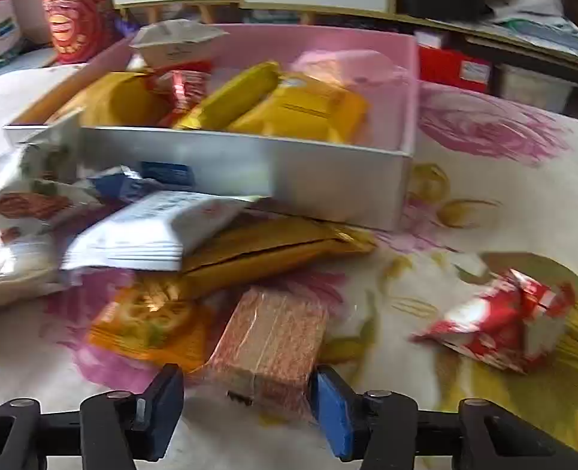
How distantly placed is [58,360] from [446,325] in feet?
0.538

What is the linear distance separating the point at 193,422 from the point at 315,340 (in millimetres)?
55

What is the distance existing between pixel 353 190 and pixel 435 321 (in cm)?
7.1

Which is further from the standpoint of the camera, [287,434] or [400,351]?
[400,351]

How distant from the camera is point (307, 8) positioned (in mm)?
1014

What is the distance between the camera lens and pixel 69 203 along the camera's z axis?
20.5cm

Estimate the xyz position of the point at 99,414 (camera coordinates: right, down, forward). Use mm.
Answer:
(-38, 36, 79)

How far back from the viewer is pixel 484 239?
0.734 ft

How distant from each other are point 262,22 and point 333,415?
1.199m

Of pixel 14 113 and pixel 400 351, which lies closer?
pixel 400 351

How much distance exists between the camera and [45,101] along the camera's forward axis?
10.77 inches

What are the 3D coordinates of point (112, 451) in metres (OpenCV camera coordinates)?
(-0.030, 0.037, 0.065)

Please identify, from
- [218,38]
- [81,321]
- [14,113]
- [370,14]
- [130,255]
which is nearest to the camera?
[130,255]

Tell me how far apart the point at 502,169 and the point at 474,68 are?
0.876m

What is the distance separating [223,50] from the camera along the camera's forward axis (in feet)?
1.226

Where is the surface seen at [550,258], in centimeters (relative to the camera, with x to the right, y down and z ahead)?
(14.3, 1.0, 21.3)

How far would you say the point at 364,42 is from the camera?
340mm

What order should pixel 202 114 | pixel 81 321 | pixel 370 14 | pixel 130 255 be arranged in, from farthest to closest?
pixel 370 14
pixel 202 114
pixel 81 321
pixel 130 255

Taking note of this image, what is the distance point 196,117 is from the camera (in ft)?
0.726

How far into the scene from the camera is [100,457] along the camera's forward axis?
0.062 metres

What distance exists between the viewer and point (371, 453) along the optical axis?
0.233 feet

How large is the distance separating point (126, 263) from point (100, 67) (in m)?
0.242

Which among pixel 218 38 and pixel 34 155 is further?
pixel 218 38
